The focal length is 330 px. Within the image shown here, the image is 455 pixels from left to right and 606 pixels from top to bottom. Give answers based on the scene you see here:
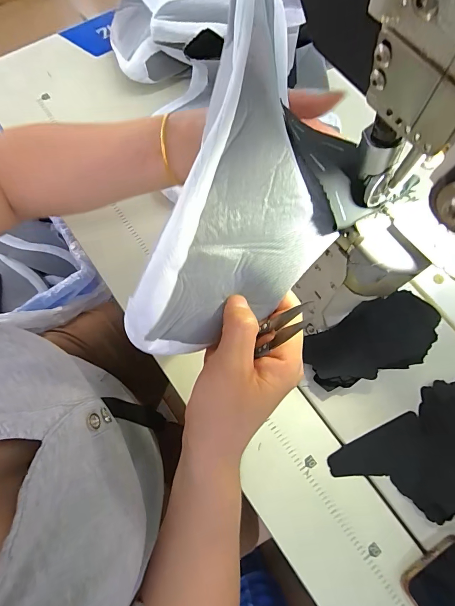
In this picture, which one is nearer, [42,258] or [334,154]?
[334,154]

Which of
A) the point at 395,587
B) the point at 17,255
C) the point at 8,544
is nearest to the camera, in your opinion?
the point at 8,544

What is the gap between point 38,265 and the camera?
0.699 metres

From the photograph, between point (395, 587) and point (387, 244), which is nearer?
point (387, 244)

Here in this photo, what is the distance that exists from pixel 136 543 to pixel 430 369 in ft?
1.099

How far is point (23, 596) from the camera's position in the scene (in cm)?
14.8

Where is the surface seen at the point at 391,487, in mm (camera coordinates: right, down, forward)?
(170, 193, 336)

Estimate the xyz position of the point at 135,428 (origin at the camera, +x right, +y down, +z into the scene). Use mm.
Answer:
(-119, 162, 411)

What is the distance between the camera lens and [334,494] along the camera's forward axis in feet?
1.095

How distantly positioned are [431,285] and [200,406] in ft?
1.093

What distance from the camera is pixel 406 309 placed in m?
0.356

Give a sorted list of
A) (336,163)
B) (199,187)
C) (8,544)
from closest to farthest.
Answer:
(8,544), (199,187), (336,163)

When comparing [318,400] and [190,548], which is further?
[318,400]

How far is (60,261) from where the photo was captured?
70.3 cm

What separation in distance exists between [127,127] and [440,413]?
16.54 inches

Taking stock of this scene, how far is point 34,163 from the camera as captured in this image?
304mm

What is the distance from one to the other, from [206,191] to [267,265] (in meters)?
0.061

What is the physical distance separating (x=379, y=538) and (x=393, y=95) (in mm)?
381

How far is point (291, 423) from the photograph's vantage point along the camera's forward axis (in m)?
0.358

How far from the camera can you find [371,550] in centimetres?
32.0

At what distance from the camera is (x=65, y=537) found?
0.174m

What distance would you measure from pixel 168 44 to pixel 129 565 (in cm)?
55.7

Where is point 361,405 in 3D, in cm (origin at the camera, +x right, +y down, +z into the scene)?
(14.7, 11.5, 36.2)
